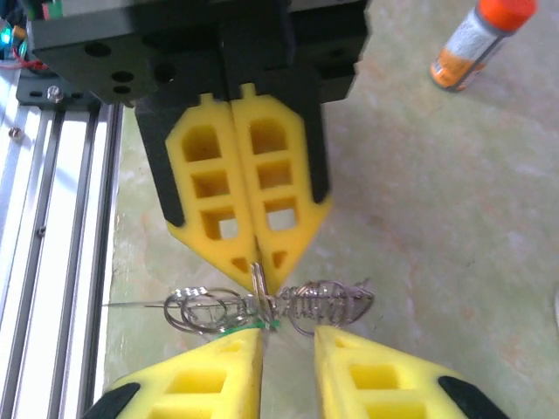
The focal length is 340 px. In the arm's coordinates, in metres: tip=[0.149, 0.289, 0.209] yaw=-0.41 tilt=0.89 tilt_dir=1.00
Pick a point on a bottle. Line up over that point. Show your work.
Bottle: at (493, 21)
Where the gripper would land: (241, 360)
Error right in the image ≈ 0.236 m
Error up in the image ≈ 0.305 m
Image right, in the arm's axes = (cos(yaw), sin(yaw)) = (cos(-0.41), sin(-0.41)) = (0.917, -0.399)
Image up, in the arm's axes = (-sin(yaw), cos(yaw)) = (0.399, 0.917)
Move = error right × image right + error up × image up = 0.236 × (0.917, -0.399) + 0.305 × (0.399, 0.917) = (0.338, 0.186) m
New position = tip + move = (0.149, 0.289) + (0.338, 0.186) = (0.487, 0.475) m
Length of the move = √(0.338² + 0.186²) = 0.386 m
Lined up to begin with (within 0.02 m)? 0.386 ≥ 0.02, so no
